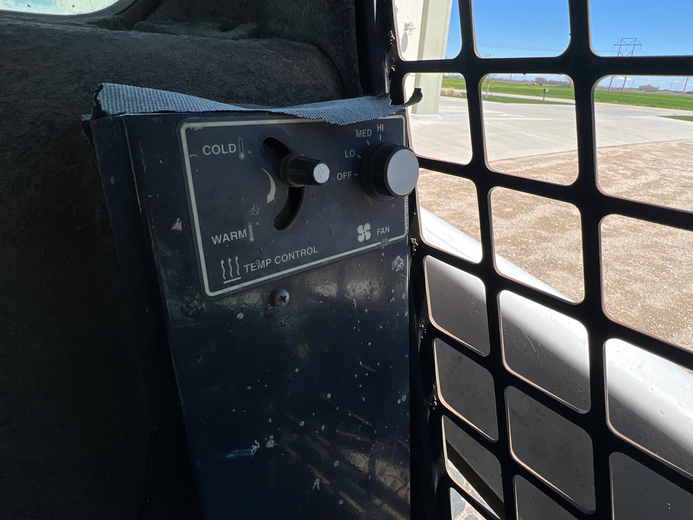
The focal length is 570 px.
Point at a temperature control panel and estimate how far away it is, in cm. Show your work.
Location: (291, 193)
Opposite edges: (190, 212), (417, 173)
Span in the image = sqrt((417 - 190)^2 + (212 - 173)^2) = 230 px
Real span: about 11.9 cm
Distance = focal length * real span / span in the image = 570 * 11.9 / 230 = 29.5 cm
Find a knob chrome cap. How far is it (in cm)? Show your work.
Location: (389, 170)
Opposite edges: (360, 175), (418, 166)
Span in the image = sqrt((418 - 360)^2 + (175 - 166)^2) = 59 px
Real span: about 3.4 cm
Distance = focal length * real span / span in the image = 570 * 3.4 / 59 = 32.8 cm
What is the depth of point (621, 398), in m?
0.41
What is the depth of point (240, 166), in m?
0.28
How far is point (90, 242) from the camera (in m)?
0.32
